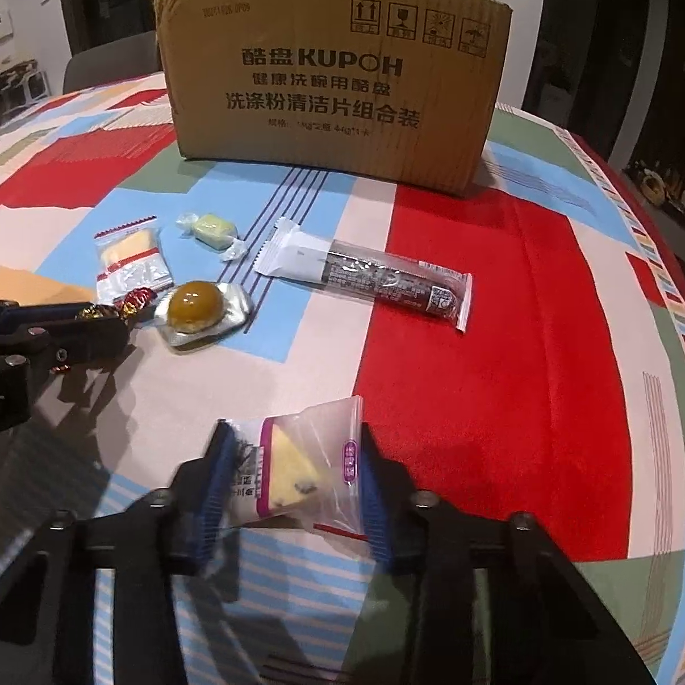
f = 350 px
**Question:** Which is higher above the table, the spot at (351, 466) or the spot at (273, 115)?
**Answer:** spot at (273, 115)

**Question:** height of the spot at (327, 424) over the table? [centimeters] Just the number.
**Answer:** 1.7

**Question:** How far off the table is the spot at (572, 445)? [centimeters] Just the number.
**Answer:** 0.0

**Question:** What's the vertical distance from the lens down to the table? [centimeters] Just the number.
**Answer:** 12.7

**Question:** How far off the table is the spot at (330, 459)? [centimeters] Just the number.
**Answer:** 1.7

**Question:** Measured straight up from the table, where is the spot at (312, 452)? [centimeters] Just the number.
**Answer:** 1.5

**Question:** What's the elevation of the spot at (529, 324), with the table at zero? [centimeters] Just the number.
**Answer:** 0.0

